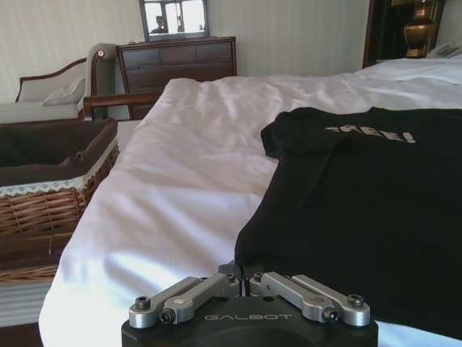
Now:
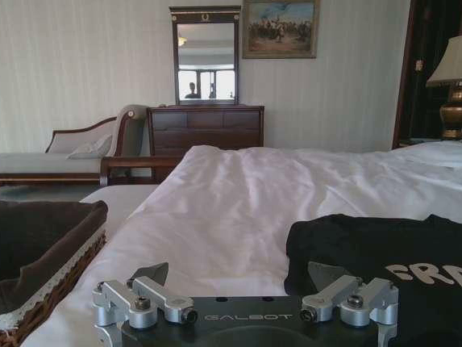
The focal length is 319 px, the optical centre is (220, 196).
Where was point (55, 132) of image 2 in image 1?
[22, 80]
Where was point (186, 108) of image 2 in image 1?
[156, 44]
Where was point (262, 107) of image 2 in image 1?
[233, 38]
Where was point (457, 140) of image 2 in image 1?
[417, 58]
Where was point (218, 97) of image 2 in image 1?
[186, 30]
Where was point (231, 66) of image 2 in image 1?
out of view
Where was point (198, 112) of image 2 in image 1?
[169, 47]
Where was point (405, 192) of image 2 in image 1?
[356, 99]
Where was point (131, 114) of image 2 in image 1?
[101, 53]
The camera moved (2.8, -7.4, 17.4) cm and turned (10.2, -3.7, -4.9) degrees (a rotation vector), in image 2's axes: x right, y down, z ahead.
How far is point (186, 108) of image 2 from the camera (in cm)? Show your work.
In image 1: (156, 44)
Lens distortion: small
Corrected for the turn = (156, 44) rotated by (-10.2, 3.7, 4.9) degrees = (191, 106)
Parallax in x = 191 - 186 = 5 px, too small to triangulate
Depth ~ 301.7 cm
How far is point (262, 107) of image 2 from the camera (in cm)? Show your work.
In image 1: (233, 38)
Lens distortion: small
Corrected for the turn = (233, 38) rotated by (-10.2, 3.7, 4.9) degrees = (262, 105)
Parallax in y = 105 - 107 = -2 px, too small to triangulate
Depth ~ 302.2 cm
